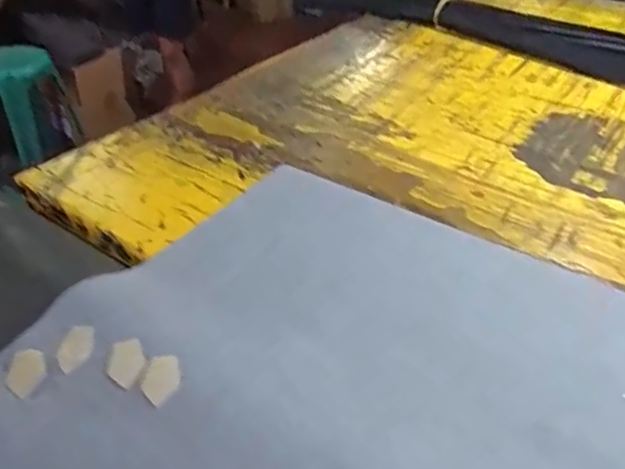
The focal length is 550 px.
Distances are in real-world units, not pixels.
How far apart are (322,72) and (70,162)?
76.7 cm

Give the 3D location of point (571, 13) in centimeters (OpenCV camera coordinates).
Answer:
(82.7, -70.6, 178.4)

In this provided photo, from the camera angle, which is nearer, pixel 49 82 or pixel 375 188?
pixel 375 188

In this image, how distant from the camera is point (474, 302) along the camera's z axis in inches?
27.92

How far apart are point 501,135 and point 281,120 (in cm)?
44.4

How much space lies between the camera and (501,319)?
69.8cm

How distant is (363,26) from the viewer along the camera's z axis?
1.592 metres

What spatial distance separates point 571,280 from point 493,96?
64.7 cm

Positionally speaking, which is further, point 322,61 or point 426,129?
point 322,61

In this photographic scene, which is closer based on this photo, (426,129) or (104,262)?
(104,262)

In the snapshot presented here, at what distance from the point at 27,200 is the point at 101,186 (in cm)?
13.4

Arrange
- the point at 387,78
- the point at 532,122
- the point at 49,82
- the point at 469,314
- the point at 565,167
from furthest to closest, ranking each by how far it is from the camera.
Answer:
the point at 49,82 → the point at 387,78 → the point at 532,122 → the point at 565,167 → the point at 469,314

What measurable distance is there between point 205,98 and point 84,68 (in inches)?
65.37

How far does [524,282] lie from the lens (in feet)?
2.422

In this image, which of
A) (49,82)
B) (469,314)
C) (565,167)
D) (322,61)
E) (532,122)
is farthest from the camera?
(49,82)

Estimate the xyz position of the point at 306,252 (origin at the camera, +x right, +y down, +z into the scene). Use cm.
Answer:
(-0.9, 2.5, 74.8)

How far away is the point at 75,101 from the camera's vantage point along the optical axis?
2457 mm

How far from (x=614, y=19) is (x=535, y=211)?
1.111m

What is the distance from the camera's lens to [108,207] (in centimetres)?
89.4

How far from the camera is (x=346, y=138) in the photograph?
108.5 cm

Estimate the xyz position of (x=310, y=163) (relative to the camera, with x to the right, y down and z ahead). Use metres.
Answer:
(-0.004, -0.135, 1.035)

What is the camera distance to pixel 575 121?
1.186 metres

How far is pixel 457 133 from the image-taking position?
3.653 ft
